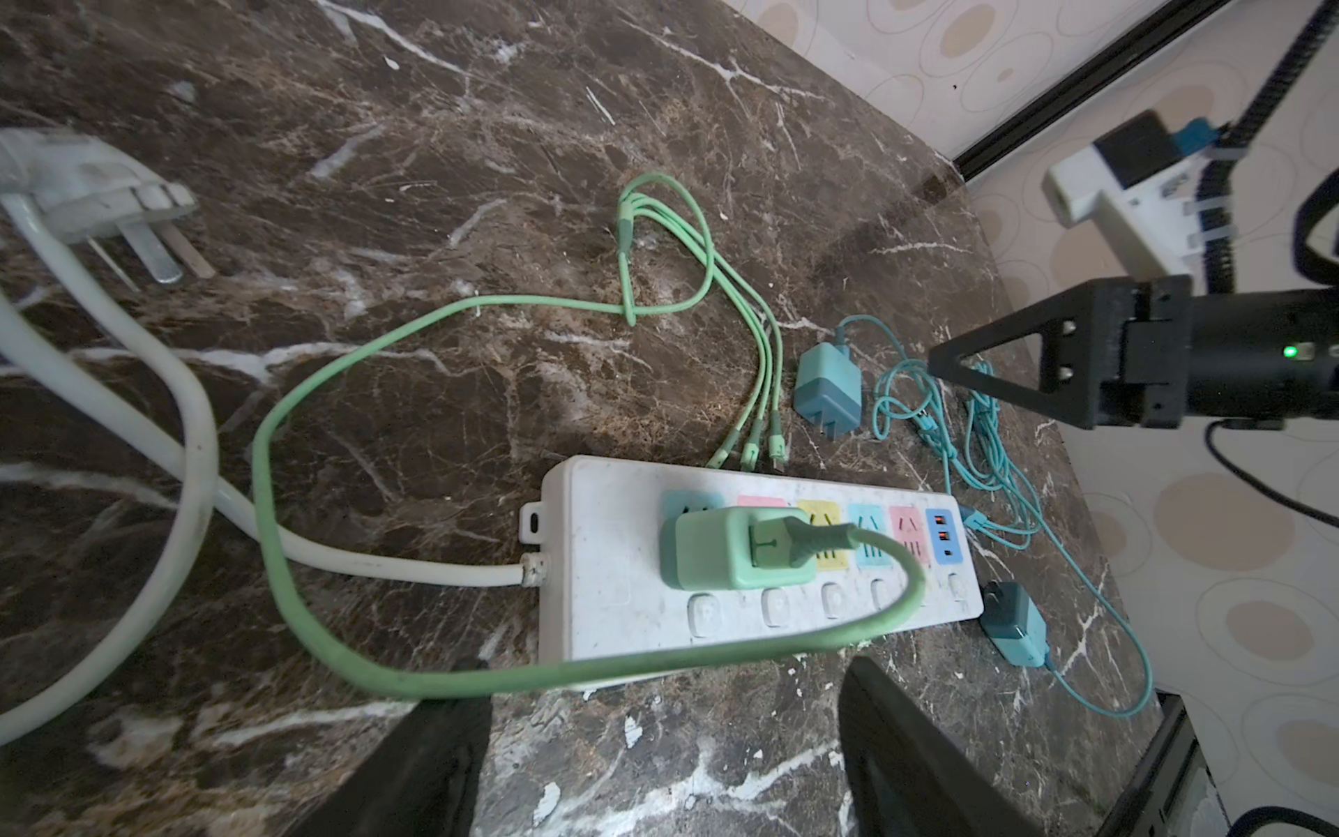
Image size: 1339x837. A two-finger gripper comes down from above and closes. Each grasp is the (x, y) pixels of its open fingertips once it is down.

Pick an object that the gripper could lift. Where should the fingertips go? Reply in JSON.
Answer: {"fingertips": [[789, 341], [847, 446]]}

